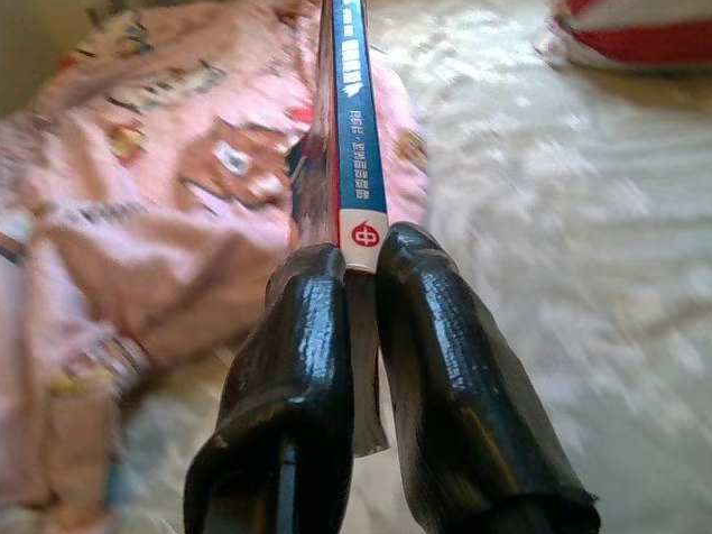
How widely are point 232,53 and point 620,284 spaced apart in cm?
79.3

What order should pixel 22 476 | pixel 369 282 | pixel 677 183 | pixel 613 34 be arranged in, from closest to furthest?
pixel 369 282, pixel 22 476, pixel 677 183, pixel 613 34

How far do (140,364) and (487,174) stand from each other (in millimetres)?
439

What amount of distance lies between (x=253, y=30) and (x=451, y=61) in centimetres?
40.6

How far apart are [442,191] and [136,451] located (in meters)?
0.41

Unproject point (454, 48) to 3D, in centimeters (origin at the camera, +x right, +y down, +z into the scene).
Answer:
(18.9, -42.0, 85.5)

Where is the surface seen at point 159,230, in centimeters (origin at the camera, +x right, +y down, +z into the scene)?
(-17.6, -3.2, 39.6)

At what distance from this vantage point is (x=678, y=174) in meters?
0.52

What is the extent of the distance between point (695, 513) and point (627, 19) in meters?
0.63

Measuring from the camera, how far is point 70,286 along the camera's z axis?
0.37 meters

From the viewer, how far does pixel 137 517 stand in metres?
0.31

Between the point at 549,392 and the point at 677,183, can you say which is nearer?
the point at 549,392

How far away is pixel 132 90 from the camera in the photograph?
2.687ft

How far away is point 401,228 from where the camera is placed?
0.10m

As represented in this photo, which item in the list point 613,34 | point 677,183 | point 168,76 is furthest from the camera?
point 168,76

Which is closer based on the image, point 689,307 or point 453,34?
point 689,307

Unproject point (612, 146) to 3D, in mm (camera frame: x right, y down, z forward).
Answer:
(332, -156, 576)

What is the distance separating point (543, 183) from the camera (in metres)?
0.54

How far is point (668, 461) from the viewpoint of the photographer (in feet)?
1.00

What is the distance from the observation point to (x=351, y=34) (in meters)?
0.15

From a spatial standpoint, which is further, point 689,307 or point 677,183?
point 677,183

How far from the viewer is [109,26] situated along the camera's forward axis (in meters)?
1.00

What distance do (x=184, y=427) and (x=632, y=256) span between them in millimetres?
442
